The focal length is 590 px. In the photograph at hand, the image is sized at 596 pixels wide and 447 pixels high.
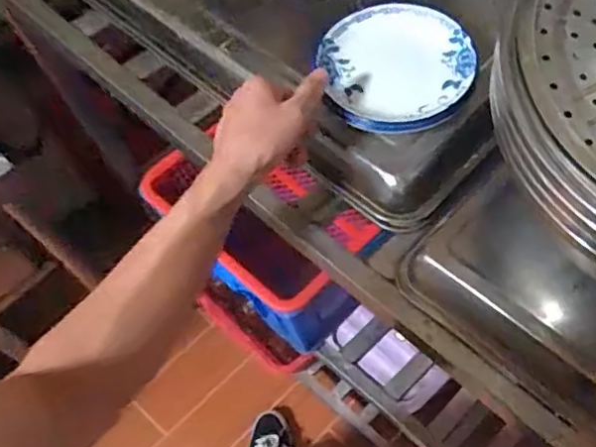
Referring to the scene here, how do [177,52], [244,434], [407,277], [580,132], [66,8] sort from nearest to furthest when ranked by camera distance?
[580,132] → [407,277] → [177,52] → [66,8] → [244,434]

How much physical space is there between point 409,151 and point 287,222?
0.144 metres

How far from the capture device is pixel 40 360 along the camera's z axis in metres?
0.484

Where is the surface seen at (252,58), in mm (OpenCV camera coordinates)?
(-39, -163, 659)

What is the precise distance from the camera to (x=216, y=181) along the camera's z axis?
51.5cm

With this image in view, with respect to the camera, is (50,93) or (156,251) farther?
(50,93)

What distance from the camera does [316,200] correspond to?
2.091 feet

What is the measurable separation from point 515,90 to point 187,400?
47.99 inches

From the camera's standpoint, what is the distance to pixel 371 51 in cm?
61.9

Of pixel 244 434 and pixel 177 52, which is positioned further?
pixel 244 434

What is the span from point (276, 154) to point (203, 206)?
7.5 centimetres

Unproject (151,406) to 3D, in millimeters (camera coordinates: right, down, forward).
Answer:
(-336, 438, 1436)

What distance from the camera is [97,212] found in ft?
5.141

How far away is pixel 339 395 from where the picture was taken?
136.3 cm

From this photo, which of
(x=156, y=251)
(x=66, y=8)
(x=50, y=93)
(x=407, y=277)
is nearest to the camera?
(x=156, y=251)

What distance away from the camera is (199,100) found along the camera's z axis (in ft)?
2.343

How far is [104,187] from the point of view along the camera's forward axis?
1.489 meters

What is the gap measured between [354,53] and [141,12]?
0.842 feet

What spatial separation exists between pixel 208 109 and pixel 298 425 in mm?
922

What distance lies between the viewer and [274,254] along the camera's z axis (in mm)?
1090

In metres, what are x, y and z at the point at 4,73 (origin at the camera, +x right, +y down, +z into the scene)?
(-0.489, -0.245, 1.215)

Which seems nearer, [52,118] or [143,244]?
[143,244]

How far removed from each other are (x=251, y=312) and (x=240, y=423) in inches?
12.37
